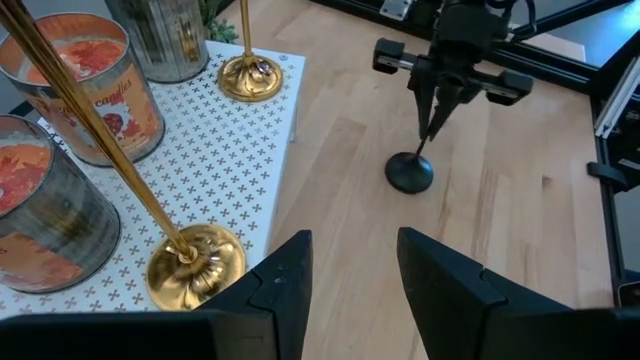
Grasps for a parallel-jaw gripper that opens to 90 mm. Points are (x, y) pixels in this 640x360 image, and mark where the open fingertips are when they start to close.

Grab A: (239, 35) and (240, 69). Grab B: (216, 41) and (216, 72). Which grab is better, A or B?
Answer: A

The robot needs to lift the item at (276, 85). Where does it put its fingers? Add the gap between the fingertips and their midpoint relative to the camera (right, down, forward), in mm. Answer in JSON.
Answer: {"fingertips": [[232, 53], [263, 53]], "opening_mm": 28, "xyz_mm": [-71, -122, 306]}

